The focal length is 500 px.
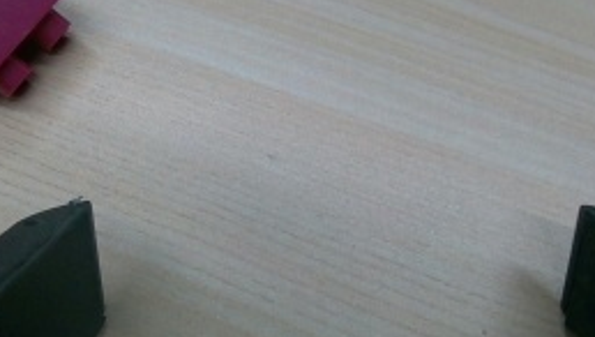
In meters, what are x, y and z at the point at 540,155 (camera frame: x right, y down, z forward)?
(0.057, -0.003, 0.119)

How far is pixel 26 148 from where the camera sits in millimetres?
115

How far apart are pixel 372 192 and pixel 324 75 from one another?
1.36 inches

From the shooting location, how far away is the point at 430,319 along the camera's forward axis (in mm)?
99

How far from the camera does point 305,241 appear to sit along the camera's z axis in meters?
0.11

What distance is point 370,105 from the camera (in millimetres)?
125

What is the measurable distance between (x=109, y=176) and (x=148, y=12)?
0.166ft

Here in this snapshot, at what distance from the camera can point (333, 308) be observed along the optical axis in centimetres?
10.0

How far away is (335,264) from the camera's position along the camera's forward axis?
0.10 metres

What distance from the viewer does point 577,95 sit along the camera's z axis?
12.8 centimetres

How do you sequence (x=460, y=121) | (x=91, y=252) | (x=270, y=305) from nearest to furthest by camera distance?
(x=91, y=252) → (x=270, y=305) → (x=460, y=121)

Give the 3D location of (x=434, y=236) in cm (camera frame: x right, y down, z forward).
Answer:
(3.0, 1.5, 10.8)

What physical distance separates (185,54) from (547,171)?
9.3 cm

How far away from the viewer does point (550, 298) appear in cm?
10.2

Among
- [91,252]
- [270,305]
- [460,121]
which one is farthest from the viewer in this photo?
[460,121]

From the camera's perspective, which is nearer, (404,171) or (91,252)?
(91,252)

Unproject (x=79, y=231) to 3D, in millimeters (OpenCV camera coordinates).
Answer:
(-33, 10, 75)

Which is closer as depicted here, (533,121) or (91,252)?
(91,252)

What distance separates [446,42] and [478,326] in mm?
74

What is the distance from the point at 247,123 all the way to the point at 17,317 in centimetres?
7.1

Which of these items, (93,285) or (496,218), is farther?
(496,218)

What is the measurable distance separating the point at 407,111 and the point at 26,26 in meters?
0.09

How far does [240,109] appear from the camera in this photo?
12.2cm
